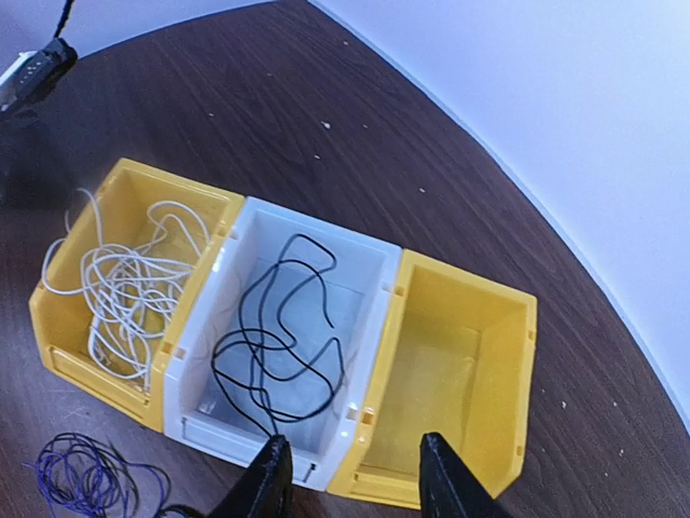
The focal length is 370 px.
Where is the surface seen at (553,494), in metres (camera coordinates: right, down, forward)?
(0.198, 0.232, 0.266)

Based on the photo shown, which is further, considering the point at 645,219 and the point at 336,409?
the point at 645,219

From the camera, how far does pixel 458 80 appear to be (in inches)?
18.53

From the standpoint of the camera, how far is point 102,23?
0.425 meters

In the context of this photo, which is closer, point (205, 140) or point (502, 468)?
point (502, 468)

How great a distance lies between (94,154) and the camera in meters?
0.343

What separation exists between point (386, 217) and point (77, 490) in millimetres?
390

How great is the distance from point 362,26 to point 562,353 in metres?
0.594

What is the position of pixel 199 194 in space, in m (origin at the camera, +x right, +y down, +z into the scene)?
(-0.113, -0.046, 0.257)

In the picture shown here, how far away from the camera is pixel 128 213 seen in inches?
10.67

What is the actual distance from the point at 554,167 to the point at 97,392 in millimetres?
537

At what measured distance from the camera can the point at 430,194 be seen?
1.316 feet

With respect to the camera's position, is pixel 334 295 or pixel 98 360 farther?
pixel 334 295

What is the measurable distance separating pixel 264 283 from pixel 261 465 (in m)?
0.247

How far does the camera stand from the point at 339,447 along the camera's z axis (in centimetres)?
20.1

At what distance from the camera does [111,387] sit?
210mm

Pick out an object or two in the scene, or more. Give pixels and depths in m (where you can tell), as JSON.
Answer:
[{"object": "white bin", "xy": [367, 271], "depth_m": 0.284}, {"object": "black cable", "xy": [268, 334]}, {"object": "empty yellow bin", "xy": [474, 323], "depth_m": 0.315}]

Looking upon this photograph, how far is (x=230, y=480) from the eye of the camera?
23.4cm
